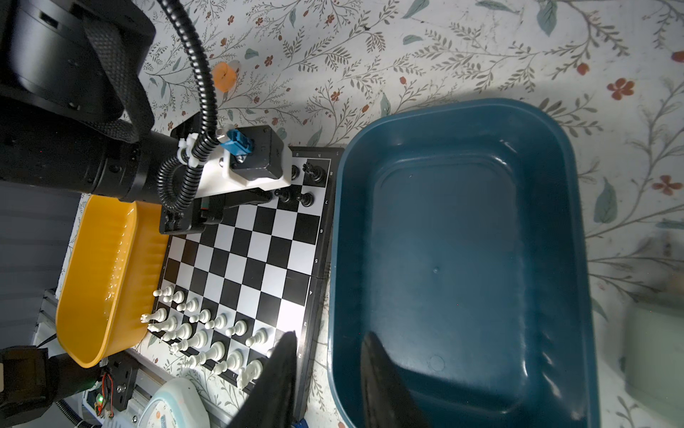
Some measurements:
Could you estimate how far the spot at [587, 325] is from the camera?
13.6 cm
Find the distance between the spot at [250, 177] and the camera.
18.3 cm
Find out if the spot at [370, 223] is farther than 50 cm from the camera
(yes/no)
no
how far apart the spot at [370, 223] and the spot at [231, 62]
36.0 cm
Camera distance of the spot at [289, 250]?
28.6 cm
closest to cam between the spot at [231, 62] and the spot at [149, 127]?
the spot at [149, 127]
